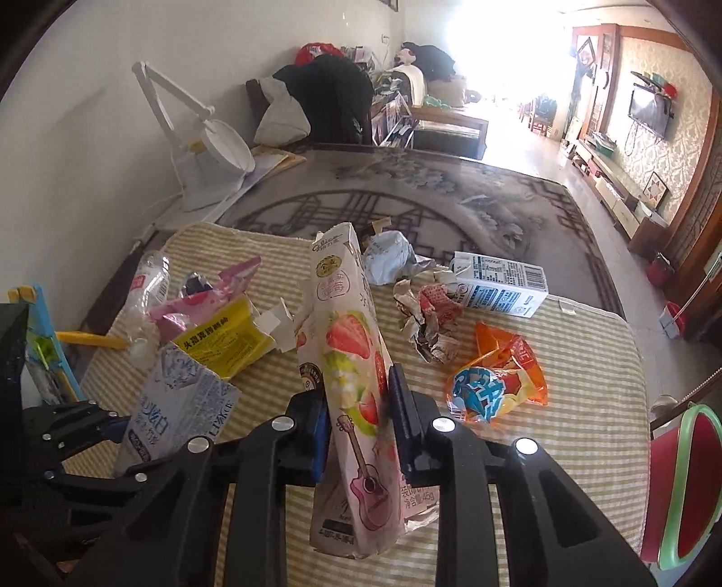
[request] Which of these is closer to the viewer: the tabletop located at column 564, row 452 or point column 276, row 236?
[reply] tabletop located at column 564, row 452
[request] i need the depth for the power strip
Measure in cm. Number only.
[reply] Power strip not found
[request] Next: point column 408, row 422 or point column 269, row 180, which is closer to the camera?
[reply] point column 408, row 422
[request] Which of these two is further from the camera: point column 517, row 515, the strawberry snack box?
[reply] strawberry snack box
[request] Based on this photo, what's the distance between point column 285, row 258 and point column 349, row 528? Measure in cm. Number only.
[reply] 33.4
